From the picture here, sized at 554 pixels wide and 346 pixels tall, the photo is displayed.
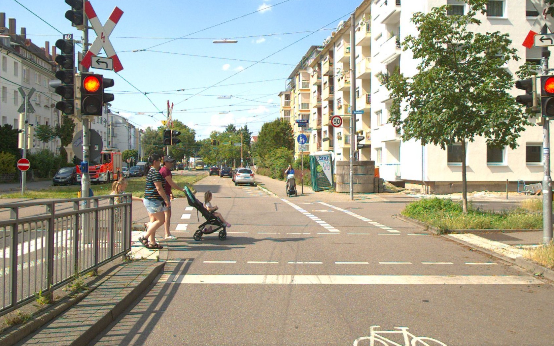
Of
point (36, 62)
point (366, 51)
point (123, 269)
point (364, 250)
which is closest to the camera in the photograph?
point (123, 269)

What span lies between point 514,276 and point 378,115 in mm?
35985

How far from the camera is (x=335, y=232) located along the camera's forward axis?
12444 millimetres

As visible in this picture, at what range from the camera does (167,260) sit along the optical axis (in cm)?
852

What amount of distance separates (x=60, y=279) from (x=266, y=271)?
2.98 metres

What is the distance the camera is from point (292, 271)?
25.3ft

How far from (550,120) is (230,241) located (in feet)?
90.7

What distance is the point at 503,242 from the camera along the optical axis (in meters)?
10.7

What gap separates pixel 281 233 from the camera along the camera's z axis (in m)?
12.2

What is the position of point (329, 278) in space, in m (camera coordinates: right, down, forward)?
(0.71, 1.34, 7.18)

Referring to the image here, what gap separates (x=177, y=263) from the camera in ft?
26.9

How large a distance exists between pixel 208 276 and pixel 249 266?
946mm

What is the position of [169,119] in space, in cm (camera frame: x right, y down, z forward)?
(-534, -254, 2651)

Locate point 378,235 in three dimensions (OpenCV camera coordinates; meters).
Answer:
(2.27, 1.33, 11.93)

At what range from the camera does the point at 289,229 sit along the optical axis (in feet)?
42.6

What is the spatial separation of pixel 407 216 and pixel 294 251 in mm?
7137

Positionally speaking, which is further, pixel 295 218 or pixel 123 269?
pixel 295 218

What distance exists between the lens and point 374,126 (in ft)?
140

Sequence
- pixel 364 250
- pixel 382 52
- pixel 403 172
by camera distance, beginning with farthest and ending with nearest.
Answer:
pixel 382 52, pixel 403 172, pixel 364 250

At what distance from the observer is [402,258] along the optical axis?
8.90 m

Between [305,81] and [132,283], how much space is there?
70509 mm

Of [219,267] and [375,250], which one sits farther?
[375,250]

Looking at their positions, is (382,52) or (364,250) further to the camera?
(382,52)
